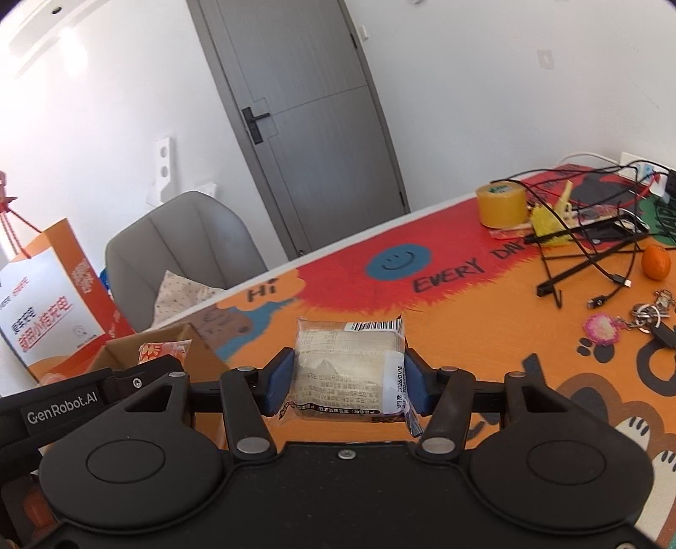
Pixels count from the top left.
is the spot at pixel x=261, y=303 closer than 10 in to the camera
Nope
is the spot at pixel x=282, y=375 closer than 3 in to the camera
Nope
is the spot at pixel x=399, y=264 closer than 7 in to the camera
Nope
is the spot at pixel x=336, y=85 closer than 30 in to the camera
Nope
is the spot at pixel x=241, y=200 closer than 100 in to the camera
Yep
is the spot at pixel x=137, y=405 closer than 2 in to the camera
Nope
